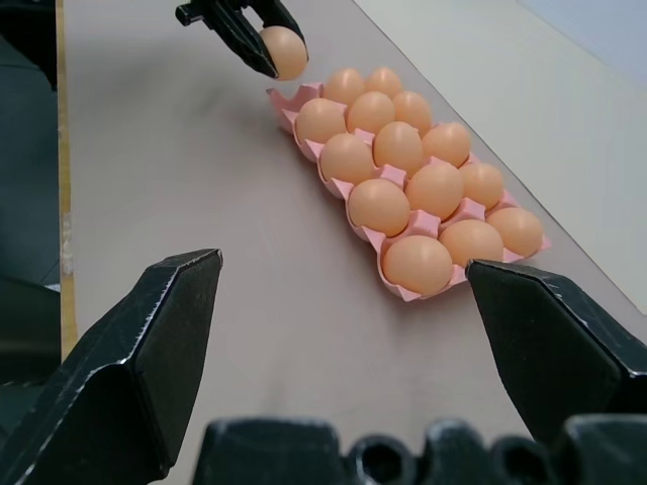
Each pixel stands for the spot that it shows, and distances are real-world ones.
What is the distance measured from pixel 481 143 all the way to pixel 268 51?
226 mm

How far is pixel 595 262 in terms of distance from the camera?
0.30 meters

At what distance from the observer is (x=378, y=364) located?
0.22m

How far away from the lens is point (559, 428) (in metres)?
0.07

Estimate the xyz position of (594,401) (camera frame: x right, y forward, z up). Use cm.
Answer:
(4.2, 6.1, -2.5)

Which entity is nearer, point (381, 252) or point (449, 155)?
point (381, 252)

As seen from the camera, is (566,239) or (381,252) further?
(566,239)

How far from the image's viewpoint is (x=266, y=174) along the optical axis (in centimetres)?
31.1

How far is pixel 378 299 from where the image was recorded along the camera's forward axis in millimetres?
250

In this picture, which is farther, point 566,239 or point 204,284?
point 566,239

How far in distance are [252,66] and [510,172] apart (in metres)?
0.25

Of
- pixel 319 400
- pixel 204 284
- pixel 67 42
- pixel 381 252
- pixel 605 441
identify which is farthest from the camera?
pixel 67 42

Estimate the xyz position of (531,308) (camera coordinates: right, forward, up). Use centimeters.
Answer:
(4.0, 7.5, -1.3)

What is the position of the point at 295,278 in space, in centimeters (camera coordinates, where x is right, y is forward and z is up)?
(-1.5, 24.9, -2.3)

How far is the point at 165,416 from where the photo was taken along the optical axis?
0.07 meters

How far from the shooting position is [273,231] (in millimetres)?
272

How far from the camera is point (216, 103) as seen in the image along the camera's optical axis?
1.178 feet

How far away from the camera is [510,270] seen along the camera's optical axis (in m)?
0.08

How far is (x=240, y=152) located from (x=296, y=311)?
0.15 m

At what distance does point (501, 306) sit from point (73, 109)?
36.3 cm

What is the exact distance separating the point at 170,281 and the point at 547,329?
0.222 feet

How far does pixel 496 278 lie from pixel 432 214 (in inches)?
7.63

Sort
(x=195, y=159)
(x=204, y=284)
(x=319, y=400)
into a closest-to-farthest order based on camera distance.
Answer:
(x=204, y=284), (x=319, y=400), (x=195, y=159)
